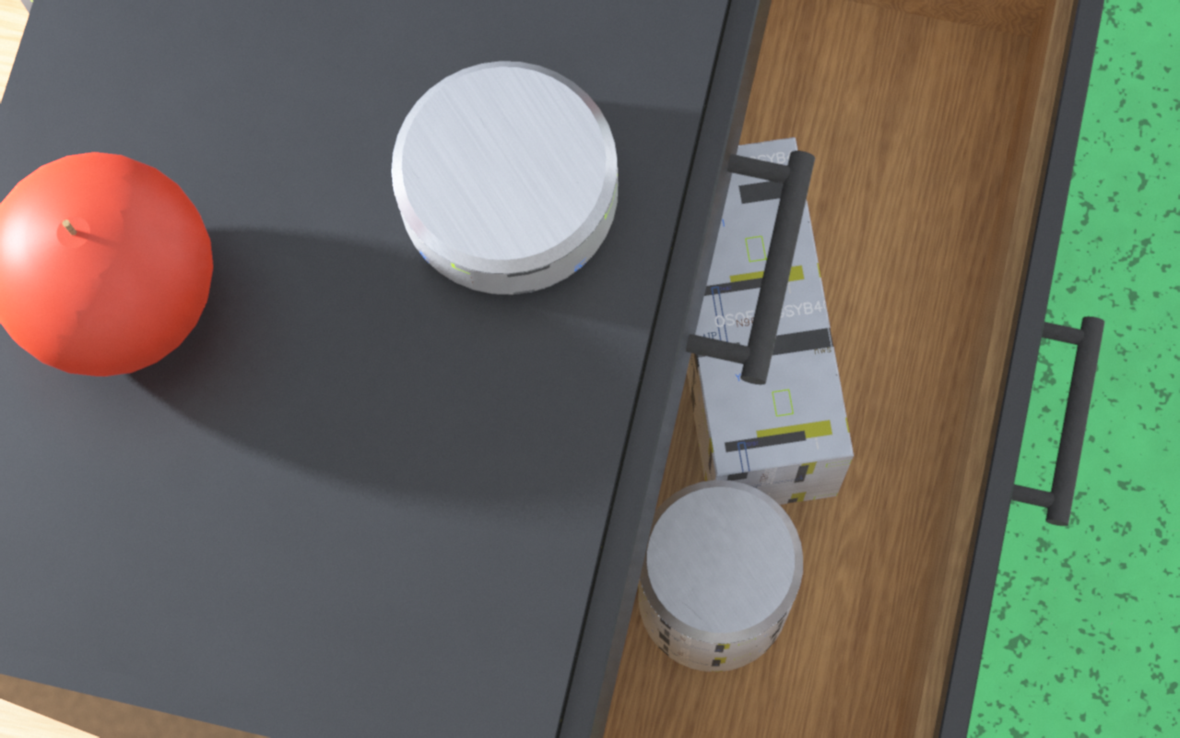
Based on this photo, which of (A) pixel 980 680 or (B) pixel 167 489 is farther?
(A) pixel 980 680

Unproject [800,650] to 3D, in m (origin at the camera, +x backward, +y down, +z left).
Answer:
(-1.066, 0.138, -0.104)

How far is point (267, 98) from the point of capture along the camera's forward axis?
2.823 feet

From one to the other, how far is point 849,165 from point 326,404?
0.402 metres

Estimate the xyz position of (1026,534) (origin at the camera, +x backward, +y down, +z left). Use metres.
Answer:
(-1.930, 0.147, -0.388)

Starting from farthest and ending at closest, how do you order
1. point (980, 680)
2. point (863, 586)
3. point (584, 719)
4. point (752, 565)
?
point (980, 680), point (863, 586), point (752, 565), point (584, 719)

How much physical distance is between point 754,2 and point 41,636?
374mm

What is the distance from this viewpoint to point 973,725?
1887 mm

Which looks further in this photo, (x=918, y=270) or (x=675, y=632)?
(x=918, y=270)

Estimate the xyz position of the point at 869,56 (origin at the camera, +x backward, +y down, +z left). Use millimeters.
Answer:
(-1146, -165, -148)

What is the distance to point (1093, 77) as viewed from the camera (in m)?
2.040

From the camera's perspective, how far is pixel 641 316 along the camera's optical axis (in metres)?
0.833

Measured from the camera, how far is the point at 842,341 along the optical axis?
110.6cm

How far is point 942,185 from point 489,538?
0.415 m

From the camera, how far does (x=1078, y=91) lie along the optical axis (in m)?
1.010

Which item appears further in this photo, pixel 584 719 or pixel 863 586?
pixel 863 586

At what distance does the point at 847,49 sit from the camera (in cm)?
114.8

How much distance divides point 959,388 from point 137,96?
45.2cm

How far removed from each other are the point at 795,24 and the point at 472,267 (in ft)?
1.326

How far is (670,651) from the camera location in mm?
1041

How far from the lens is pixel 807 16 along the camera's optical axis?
1.153 metres

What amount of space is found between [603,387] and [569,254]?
5.4cm

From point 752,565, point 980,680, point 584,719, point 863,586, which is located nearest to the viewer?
point 584,719
